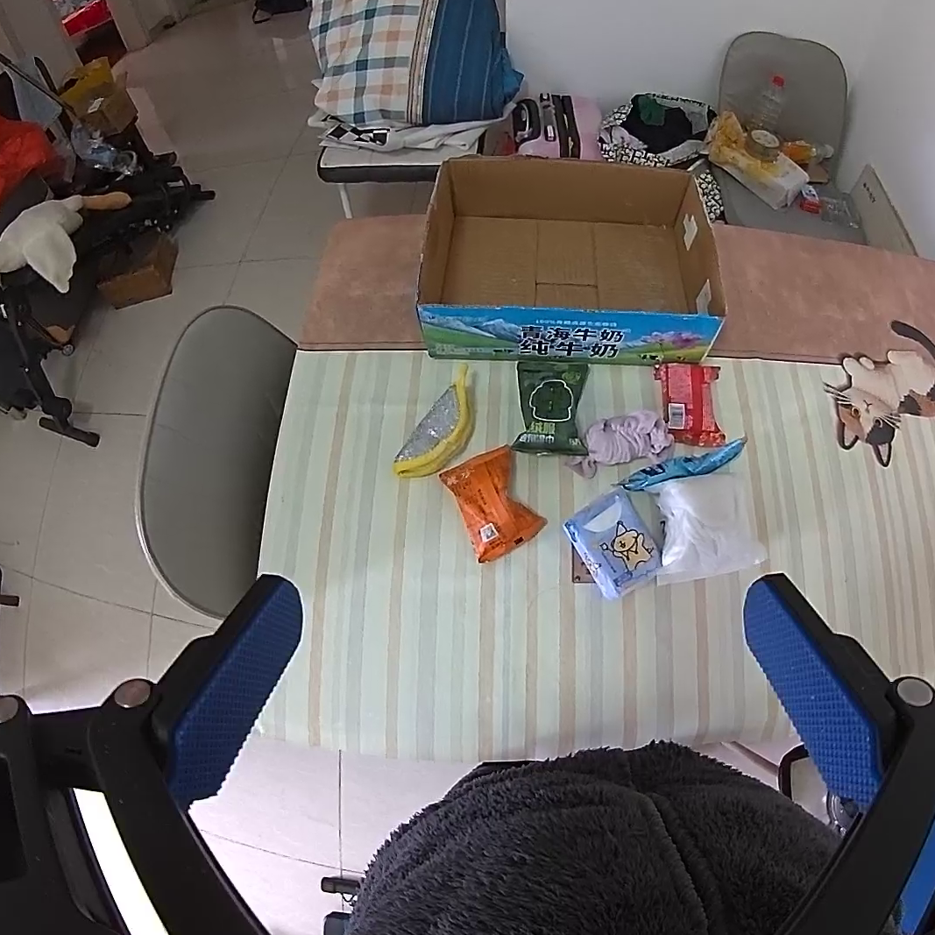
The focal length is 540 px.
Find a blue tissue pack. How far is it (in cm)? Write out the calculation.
Pixel: (607, 534)
Opposite edges: (591, 503), (637, 582)
Size in pixels = sqrt((637 - 591)^2 + (582 - 503)^2) = 91 px
True size ≈ 9.5 cm
Depth = focal length * true size / size in pixels = 540 * 9.5 / 91 = 56.4 cm
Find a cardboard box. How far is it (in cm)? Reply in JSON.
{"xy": [584, 260], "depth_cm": 71.2}
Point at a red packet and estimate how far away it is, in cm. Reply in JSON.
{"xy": [685, 383], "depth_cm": 60.4}
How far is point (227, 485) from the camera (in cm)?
54.8
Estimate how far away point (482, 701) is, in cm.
48.6
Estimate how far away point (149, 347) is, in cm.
150.4
